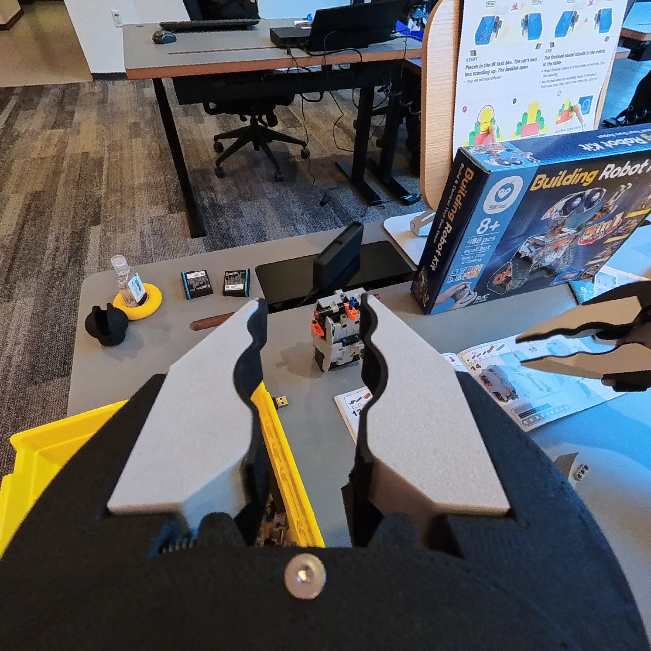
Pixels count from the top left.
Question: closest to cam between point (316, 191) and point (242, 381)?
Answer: point (242, 381)

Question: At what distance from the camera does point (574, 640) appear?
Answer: 1.9 in

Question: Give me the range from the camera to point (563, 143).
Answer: 16.2 in

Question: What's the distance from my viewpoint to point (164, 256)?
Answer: 67.7 in

